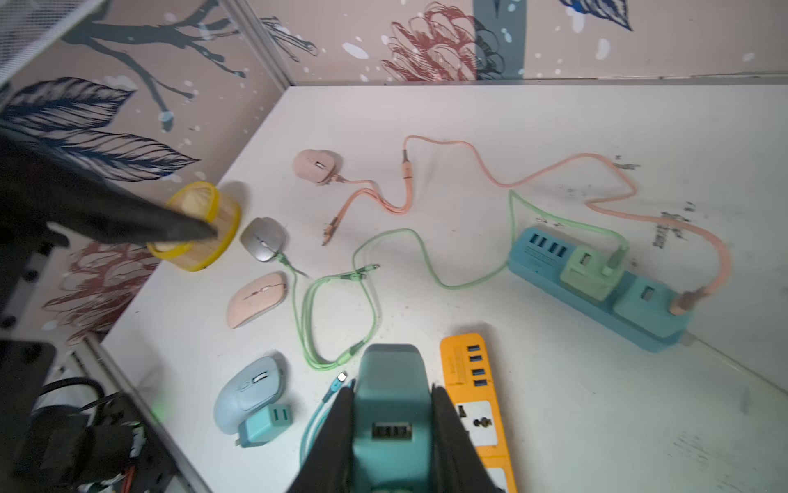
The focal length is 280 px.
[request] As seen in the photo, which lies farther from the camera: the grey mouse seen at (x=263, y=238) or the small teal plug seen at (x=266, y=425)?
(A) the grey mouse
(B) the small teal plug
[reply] A
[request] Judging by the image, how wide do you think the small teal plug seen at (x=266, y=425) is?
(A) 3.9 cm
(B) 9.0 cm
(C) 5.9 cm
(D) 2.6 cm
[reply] A
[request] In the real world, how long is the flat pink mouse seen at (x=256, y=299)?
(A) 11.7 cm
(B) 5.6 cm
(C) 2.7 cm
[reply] A
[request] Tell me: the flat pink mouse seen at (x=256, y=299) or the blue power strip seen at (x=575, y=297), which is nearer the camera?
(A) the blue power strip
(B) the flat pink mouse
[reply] A
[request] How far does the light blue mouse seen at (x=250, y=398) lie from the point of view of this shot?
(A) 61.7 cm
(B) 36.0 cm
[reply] B
